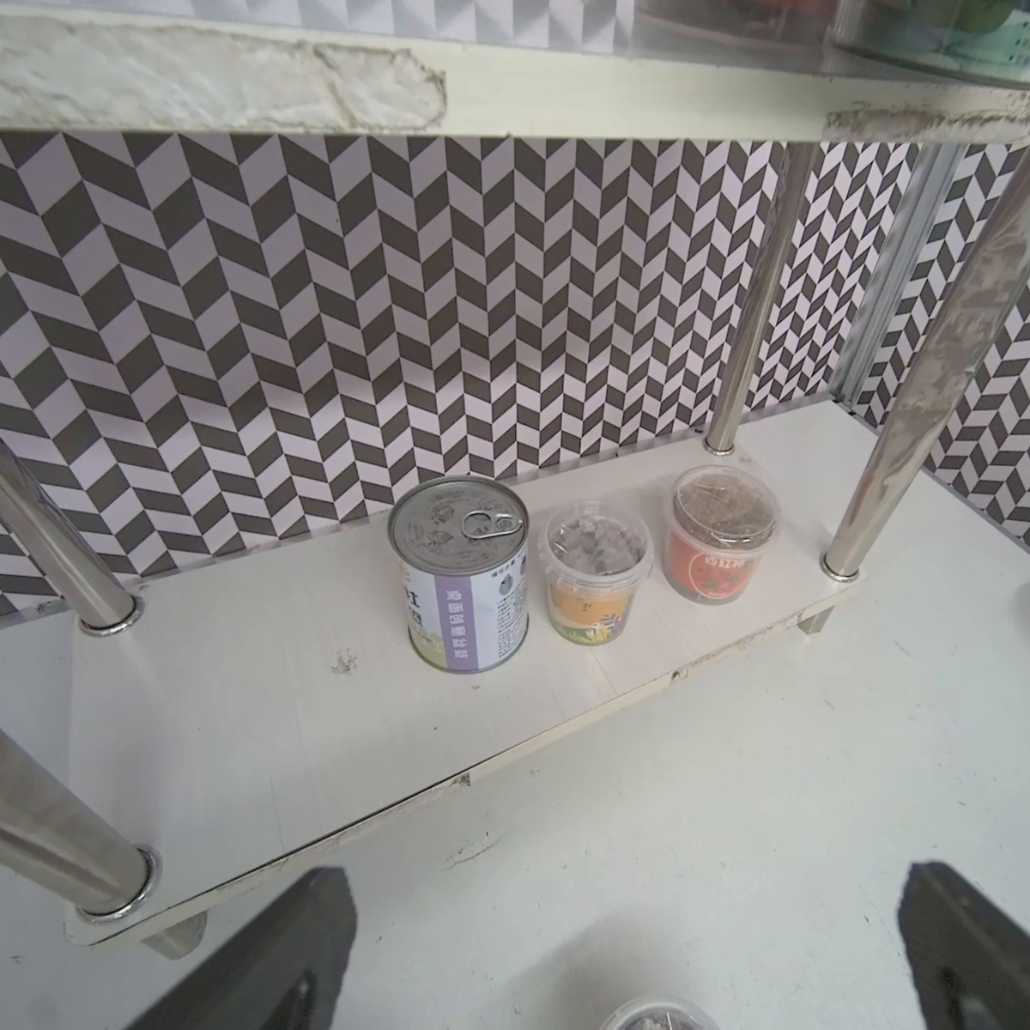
1. In the real world, how wide is the can at (461, 520)?
63 mm
2. What depth would a depth sensor at the camera report for the can at (461, 520)?
315 mm
